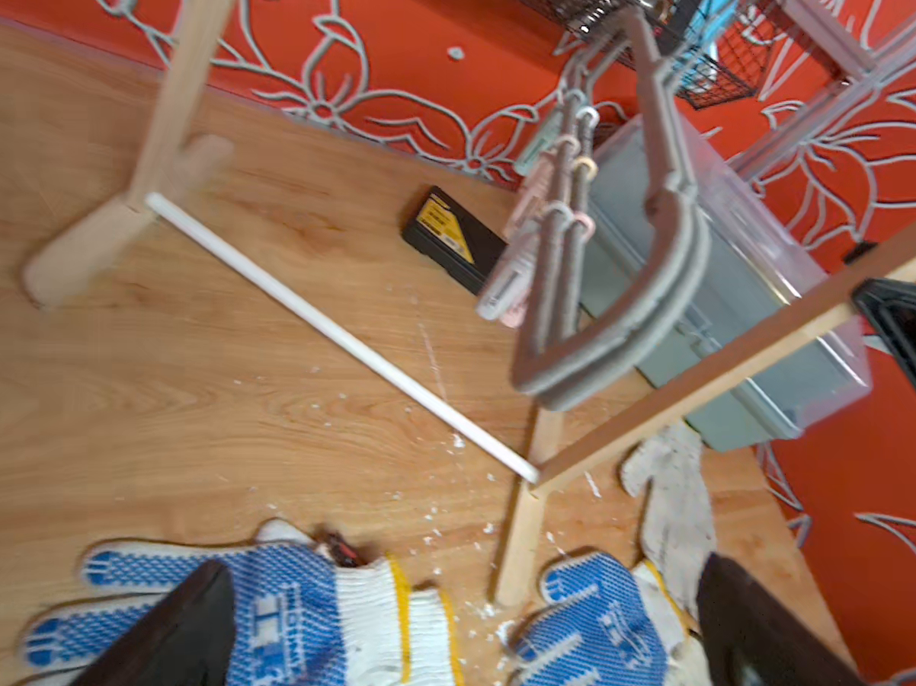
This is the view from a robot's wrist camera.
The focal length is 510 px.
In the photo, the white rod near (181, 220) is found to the left of the gripper.
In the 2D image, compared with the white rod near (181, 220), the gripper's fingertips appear lower.
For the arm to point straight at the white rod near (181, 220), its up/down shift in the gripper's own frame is 5.4 cm down.
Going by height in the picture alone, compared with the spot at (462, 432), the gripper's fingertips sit lower.
